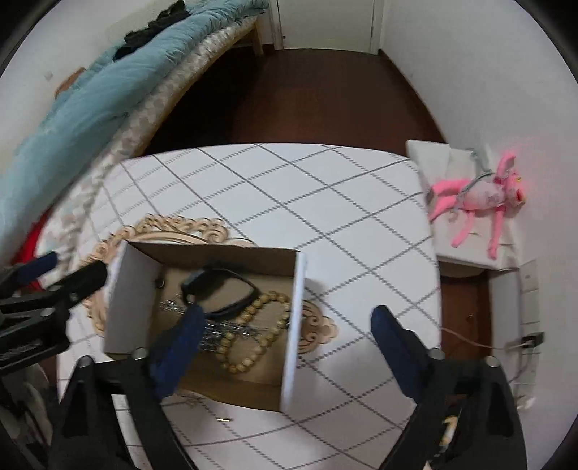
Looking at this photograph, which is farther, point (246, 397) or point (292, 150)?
point (292, 150)

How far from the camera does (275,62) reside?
4.199 feet

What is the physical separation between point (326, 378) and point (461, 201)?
0.60 m

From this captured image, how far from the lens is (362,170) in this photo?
10.63 inches

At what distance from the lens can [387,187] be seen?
25.7 centimetres

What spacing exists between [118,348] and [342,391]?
0.739 ft

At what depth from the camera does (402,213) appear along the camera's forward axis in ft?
0.79

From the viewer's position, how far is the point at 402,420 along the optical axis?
6.08 inches

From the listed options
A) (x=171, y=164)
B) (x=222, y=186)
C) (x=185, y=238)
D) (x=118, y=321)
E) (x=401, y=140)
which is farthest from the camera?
(x=401, y=140)

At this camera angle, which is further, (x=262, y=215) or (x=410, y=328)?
(x=262, y=215)

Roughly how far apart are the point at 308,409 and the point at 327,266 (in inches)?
5.84

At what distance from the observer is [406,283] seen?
0.21m

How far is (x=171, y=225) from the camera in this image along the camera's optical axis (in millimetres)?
263

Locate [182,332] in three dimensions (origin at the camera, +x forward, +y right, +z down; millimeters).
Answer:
(85, -46, 38)

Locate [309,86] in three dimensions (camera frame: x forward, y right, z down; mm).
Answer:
(1085, 129, -952)

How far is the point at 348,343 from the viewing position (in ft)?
0.64

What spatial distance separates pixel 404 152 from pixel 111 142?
1.08 meters

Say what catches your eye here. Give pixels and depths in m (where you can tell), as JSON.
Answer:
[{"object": "wooden bead string", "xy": [253, 333]}, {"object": "pink plush toy", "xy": [481, 199]}, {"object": "table", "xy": [325, 203], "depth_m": 0.255}, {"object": "black band", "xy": [231, 286]}]
